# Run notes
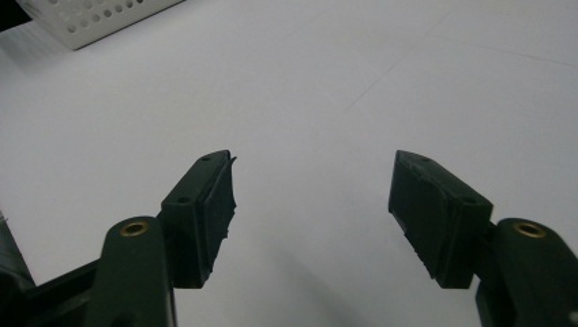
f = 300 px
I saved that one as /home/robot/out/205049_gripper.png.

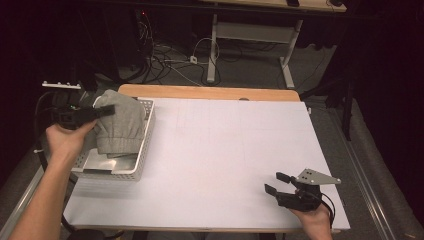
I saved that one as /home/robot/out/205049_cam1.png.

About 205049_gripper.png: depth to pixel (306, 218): 16 centimeters
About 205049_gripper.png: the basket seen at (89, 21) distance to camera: 35 centimeters
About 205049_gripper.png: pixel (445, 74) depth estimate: 23 centimeters
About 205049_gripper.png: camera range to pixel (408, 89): 23 centimeters
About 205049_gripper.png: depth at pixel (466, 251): 7 centimeters
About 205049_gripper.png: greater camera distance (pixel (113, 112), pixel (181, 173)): pixel (113, 112)
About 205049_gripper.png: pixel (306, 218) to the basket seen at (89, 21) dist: 36 centimeters
